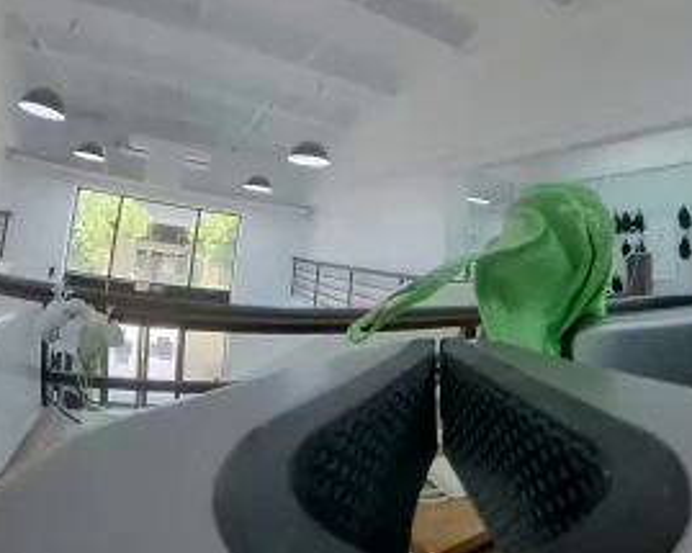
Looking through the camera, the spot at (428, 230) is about 456 cm away.
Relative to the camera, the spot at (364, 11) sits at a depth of 328 cm.
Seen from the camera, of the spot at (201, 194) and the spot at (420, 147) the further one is the spot at (201, 194).
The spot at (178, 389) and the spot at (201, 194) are 591 cm apart.
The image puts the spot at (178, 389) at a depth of 111 cm.
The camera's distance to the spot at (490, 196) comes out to 481 cm.
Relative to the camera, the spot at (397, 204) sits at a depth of 505 cm.
